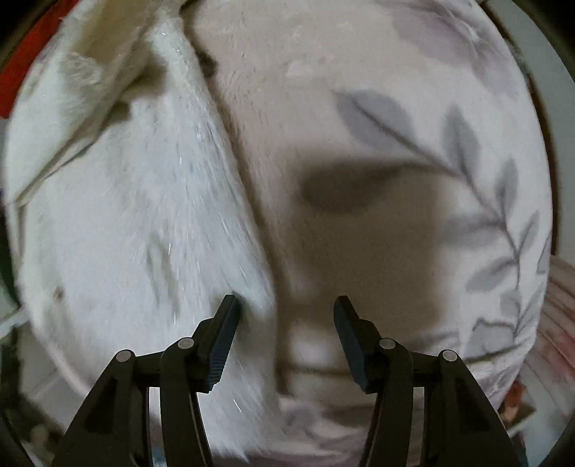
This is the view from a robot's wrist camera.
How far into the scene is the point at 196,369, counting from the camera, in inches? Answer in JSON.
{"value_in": 2.6}
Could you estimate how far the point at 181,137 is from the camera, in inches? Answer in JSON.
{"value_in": 4.6}
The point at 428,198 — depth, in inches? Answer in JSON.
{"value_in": 3.9}
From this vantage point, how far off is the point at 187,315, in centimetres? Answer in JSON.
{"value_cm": 13.0}
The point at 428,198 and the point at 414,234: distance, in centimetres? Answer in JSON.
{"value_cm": 2.1}
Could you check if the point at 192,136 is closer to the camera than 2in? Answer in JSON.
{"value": false}
